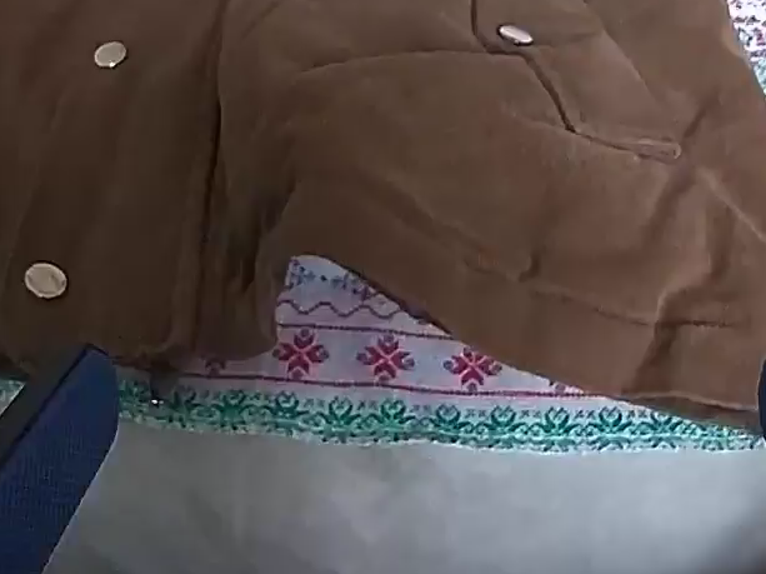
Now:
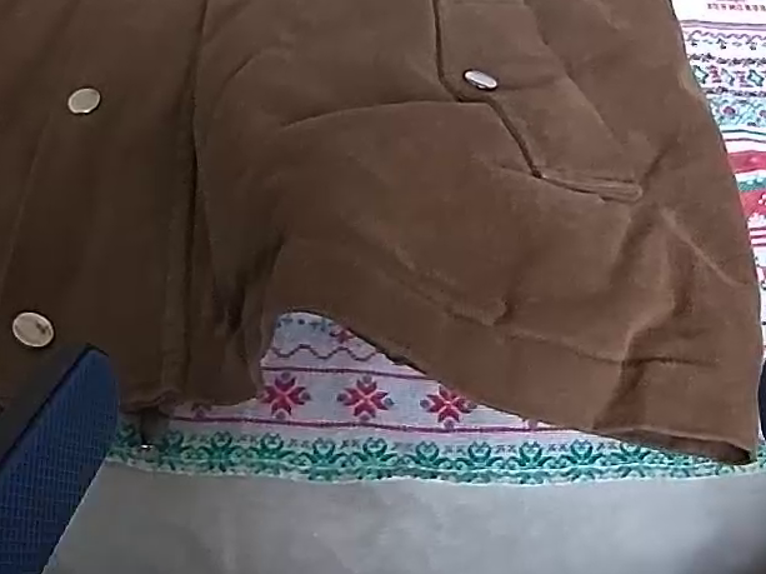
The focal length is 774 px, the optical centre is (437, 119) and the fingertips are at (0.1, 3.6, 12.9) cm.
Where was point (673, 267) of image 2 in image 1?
[710, 227]
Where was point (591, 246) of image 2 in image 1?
[624, 204]
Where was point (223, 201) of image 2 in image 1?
[240, 150]
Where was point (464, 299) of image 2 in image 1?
[486, 252]
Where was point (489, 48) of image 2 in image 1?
[525, 4]
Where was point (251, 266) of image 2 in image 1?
[264, 215]
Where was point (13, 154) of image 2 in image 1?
[35, 107]
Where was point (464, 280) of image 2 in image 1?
[486, 233]
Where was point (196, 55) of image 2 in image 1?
[224, 10]
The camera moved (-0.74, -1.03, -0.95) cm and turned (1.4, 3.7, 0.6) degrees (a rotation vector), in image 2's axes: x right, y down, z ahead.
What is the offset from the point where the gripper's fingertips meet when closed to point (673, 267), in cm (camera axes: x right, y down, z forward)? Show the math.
Match in image 1: (710, 227)
Lens distortion: small
Corrected for the turn = (710, 227) rotated by (-1.4, -3.7, -0.6) degrees = (657, 241)
Parallax in y = 241 − 267 = -26 px
Pixels from centre = 241 − 119 = 122 px
Depth = (focal length × move down − pixels from centre × move ahead) / parallax = (774 × (-1.03) − 122 × (-0.95)) / (-26) = (-797.22 − (-115.9)) / (-26) = -681.32 / (-26) = 26.2 cm
Right of the camera ≈ 8.3 cm
Down from the camera ≈ 5.2 cm
From the fingertips = (right, down, depth) − fingertips = (8.3, 5.2, 26.2) − (0.1, 3.6, 12.9) = (8.2, 1.6, 13.3) cm
Between the fingers? no
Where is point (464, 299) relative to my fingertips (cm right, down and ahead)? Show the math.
Match in image 1: (486, 252)
Lens distortion: small
Corrected for the turn = (486, 252) rotated by (-1.4, -3.7, -0.6) degrees = (438, 271)
Parallax in y = 271 − 299 = -28 px
Pixels from centre = 271 − 119 = 152 px
Depth = (focal length × move down − pixels from centre × move ahead) / parallax = (774 × (-1.03) − 152 × (-0.95)) / (-28) = (-797.22 − (-144.4)) / (-28) = -652.82 / (-28) = 23.3 cm
Right of the camera = (x − centre x) × depth / focal length = (464 − 437) × 23.3 / 774 = 0.8 cm
Down from the camera = (y − centre y) × depth / focal length = (299 − 119) × 23.3 / 774 = 5.4 cm
From the fingertips = (right, down, depth) − fingertips = (0.8, 5.4, 23.3) − (0.1, 3.6, 12.9) = (0.7, 1.8, 10.4) cm
Between the fingers? no
